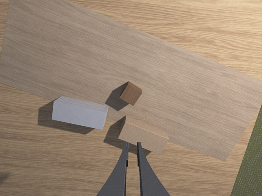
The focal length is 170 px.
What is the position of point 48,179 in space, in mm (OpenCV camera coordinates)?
(-219, 216, 441)

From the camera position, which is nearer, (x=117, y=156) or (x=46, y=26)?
(x=46, y=26)

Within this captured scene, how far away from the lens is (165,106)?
382 mm

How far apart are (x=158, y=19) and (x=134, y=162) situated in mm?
338

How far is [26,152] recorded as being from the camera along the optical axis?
419 millimetres

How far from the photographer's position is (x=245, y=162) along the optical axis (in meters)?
1.427

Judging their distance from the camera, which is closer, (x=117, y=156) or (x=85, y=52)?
(x=85, y=52)

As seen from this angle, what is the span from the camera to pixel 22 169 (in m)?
0.433

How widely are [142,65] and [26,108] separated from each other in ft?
0.927

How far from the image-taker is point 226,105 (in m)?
0.380

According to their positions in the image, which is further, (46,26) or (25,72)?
(25,72)

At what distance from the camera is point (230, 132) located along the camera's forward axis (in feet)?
1.310

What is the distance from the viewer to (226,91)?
1.216 ft

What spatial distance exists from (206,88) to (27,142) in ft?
1.452

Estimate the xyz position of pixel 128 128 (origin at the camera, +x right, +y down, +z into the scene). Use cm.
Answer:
(-0.5, 6.4, 35.8)

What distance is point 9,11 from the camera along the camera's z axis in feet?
1.074

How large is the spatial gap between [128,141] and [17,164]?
302 mm
